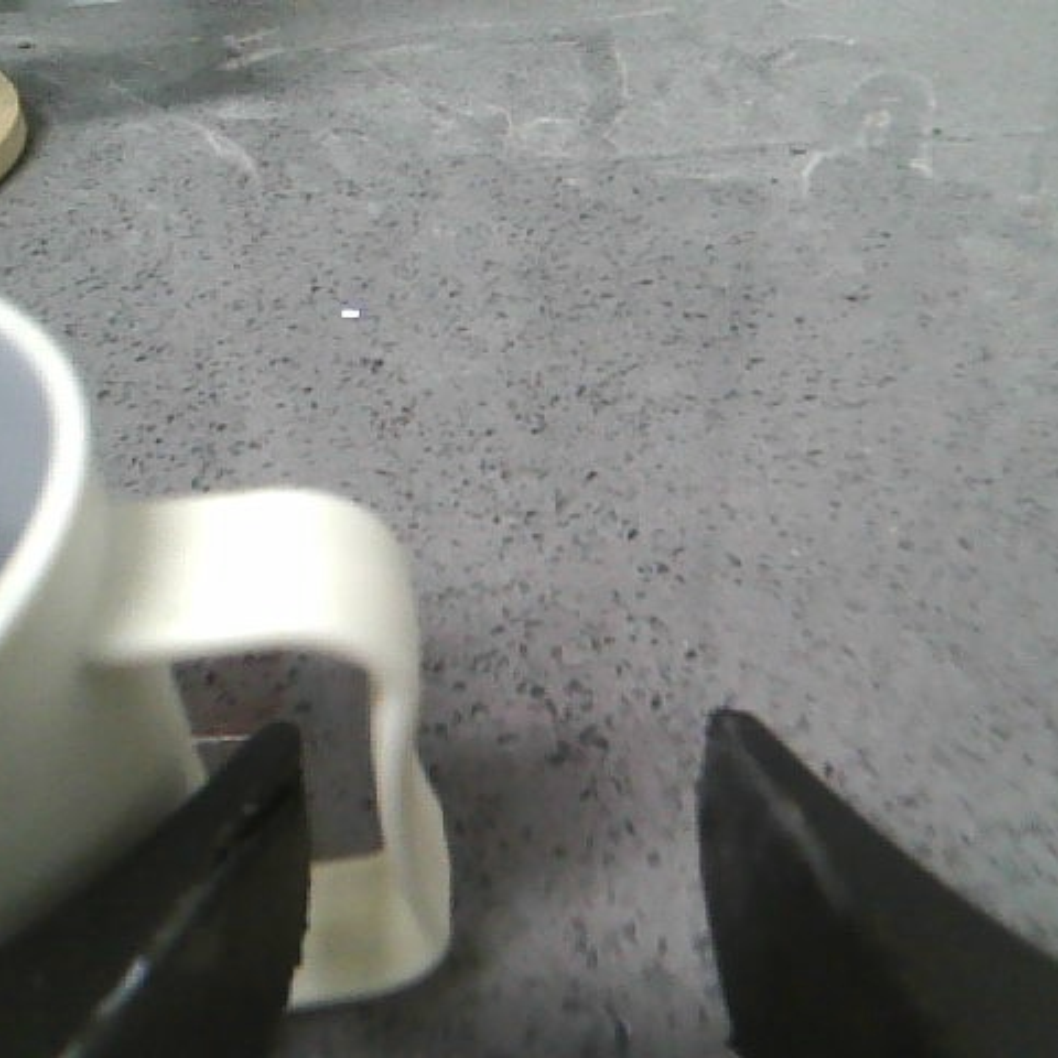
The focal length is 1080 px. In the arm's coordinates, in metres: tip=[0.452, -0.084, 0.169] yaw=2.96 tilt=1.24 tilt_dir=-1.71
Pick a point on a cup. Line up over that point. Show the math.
Cup: at (3, 611)
Going straight down, the gripper lands at: (576, 1004)
Error right in the image ~ -0.032 m
Error up in the image ~ -0.012 m, ignoring height (the point only appears above the landing spot because of the viewpoint)
Image right, in the arm's axes = (cos(yaw), sin(yaw)) = (cos(2.96), sin(2.96)) = (-0.984, 0.181)
Image up, in the arm's axes = (-sin(yaw), cos(yaw)) = (-0.181, -0.984)
Move = error right * image right + error up * image up = -0.032 * (-0.984, 0.181) + (-0.012) * (-0.181, -0.984) = (0.034, 0.006) m
Goal = tip + move = (0.452, -0.084) + (0.034, 0.006) = (0.486, -0.078) m
Distance to move = sqrt(0.034**2 + 0.006**2) = 0.035 m
Lined up before moving (within 0.02 m)? 0.035 >= 0.02, so no
